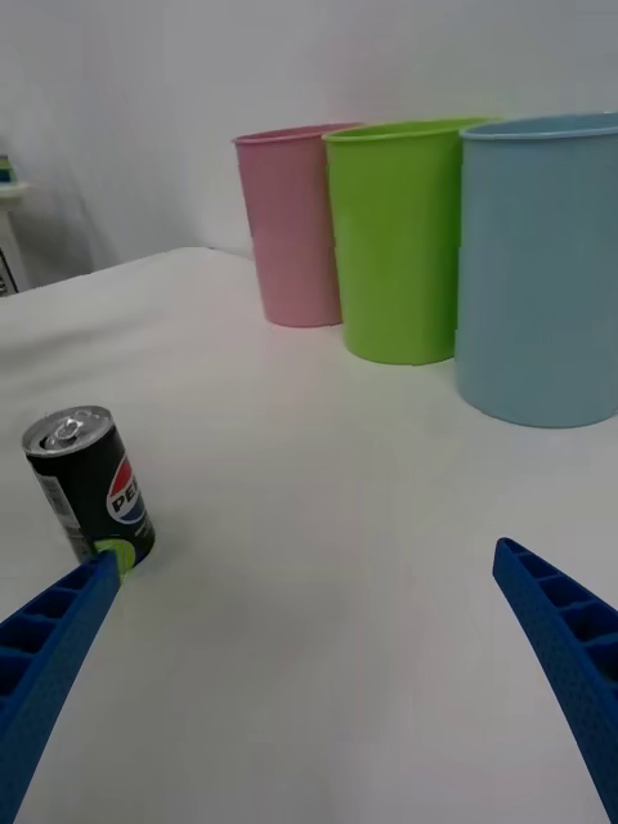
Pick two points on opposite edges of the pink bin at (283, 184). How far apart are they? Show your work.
Actual size: about 26.6 cm
Edge pixels: (291, 129), (302, 326)
Apparent size = sqrt((302 - 291)^2 + (326 - 129)^2) = 197 px
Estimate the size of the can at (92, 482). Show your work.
Actual size: about 10.9 cm
Edge pixels: (57, 412), (133, 564)
Apparent size = sqrt((133 - 57)^2 + (564 - 412)^2) = 170 px
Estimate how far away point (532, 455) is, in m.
0.394
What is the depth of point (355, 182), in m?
0.461
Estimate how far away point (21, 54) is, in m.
1.384
